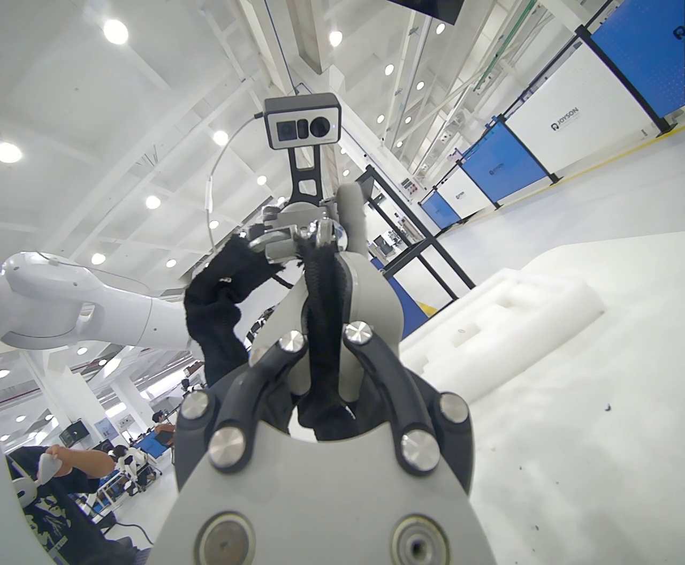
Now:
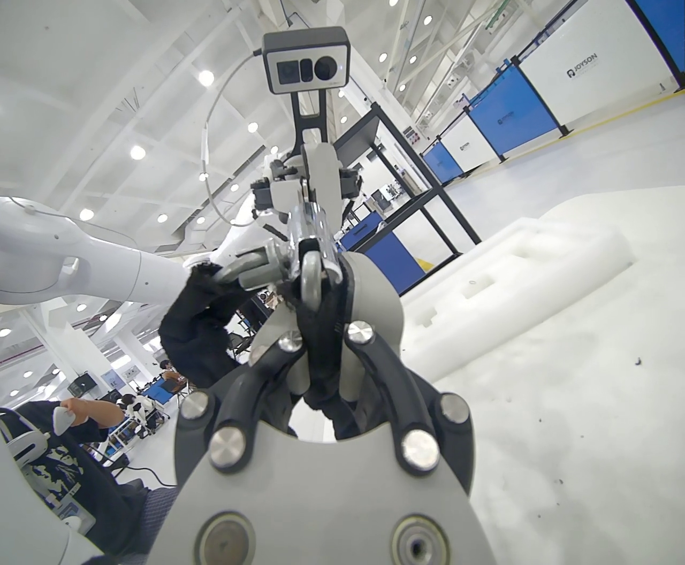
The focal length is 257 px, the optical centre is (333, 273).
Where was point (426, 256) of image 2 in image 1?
[428, 300]
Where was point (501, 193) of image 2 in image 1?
[497, 237]
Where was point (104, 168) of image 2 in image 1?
[120, 216]
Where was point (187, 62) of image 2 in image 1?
[204, 124]
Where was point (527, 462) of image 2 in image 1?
[508, 510]
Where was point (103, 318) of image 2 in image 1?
[102, 362]
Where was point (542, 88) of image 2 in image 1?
[528, 141]
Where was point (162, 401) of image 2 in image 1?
[155, 455]
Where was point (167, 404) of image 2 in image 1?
[160, 458]
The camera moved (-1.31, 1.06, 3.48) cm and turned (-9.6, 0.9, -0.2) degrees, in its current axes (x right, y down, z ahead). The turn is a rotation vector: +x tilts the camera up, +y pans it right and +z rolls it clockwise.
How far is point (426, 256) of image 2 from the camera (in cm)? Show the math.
Same point in image 1: (428, 300)
Lens distortion: small
With the camera's turn undone = (428, 300) rotated by (9.6, -0.9, 0.2) degrees = (423, 257)
Shift in x = 423 - 426 = -3 px, too small to triangulate
Estimated depth ≈ 265.0 cm
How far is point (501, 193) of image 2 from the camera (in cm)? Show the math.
Same point in image 1: (497, 237)
Lens distortion: too large to triangulate
Estimated depth ≈ 265.8 cm
